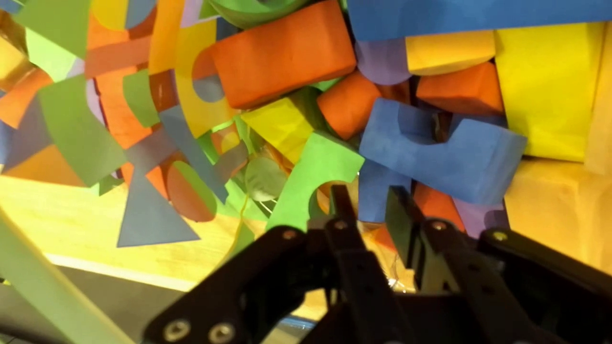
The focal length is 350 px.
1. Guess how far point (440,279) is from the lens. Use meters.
0.104m
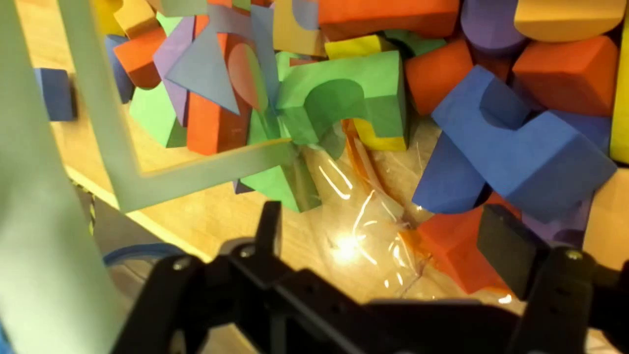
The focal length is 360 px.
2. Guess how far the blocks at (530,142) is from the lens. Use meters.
0.158m
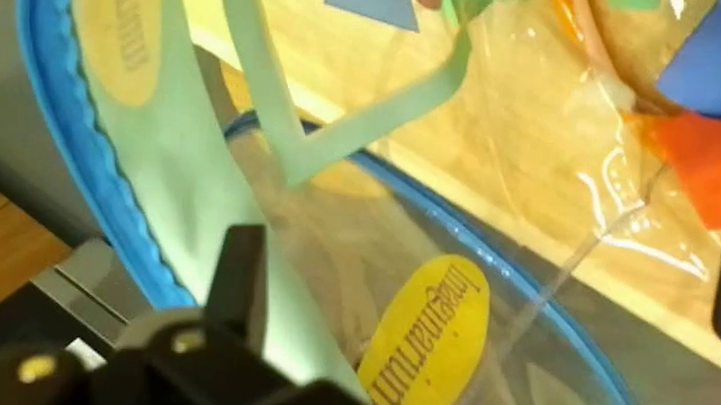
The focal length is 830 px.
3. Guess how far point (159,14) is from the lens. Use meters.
0.219m
